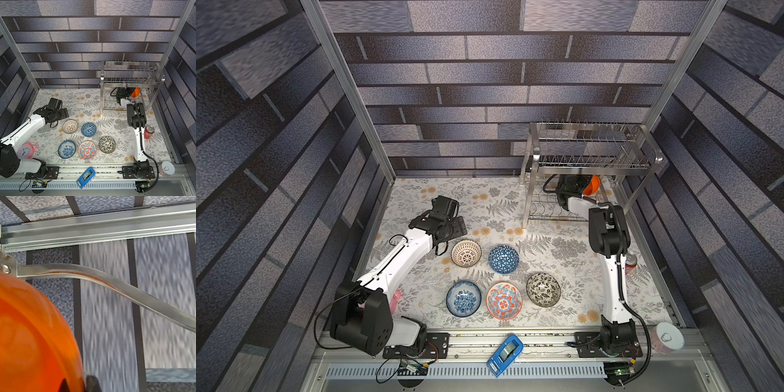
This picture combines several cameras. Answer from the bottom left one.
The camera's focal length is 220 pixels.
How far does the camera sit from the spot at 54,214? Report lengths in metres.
0.320

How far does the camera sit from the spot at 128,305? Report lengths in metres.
0.350

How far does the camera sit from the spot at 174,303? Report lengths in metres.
0.343

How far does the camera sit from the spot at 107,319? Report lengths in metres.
0.351

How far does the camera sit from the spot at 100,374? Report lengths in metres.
0.347

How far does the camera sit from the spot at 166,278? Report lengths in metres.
0.346

